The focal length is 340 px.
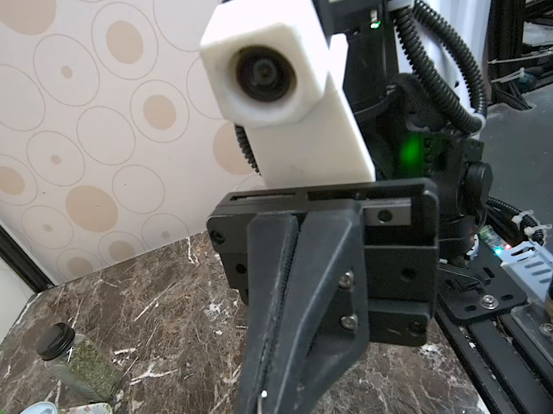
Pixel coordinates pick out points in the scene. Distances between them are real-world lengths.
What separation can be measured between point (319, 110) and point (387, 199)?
48 millimetres

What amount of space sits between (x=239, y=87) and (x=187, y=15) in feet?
1.73

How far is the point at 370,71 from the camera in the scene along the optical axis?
20.1 centimetres

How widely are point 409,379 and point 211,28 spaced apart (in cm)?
33.2

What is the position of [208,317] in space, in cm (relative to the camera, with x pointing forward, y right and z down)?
(47.1, -9.7, 14.8)

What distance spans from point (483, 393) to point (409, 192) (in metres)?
0.26

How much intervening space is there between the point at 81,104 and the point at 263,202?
58.2 cm

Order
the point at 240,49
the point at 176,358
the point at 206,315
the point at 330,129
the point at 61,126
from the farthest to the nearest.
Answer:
the point at 61,126 > the point at 206,315 > the point at 176,358 > the point at 330,129 > the point at 240,49

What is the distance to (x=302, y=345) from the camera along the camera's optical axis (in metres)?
0.11

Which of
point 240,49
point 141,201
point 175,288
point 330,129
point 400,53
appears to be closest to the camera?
point 240,49

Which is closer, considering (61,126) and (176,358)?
(176,358)

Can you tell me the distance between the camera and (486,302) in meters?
0.36

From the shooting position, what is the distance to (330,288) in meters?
0.12

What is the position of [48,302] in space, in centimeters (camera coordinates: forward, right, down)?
(64.4, -45.6, 17.9)

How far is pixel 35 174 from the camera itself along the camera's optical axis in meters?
0.65

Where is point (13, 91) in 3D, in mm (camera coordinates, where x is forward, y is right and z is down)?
(583, -452, -183)

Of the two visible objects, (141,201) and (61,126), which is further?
(141,201)

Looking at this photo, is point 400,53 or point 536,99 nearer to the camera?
point 400,53

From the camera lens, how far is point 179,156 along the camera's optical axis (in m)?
0.67

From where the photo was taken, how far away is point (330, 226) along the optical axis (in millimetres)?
131

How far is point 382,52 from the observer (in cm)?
19.9

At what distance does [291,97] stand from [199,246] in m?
0.54

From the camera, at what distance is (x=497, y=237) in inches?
16.93
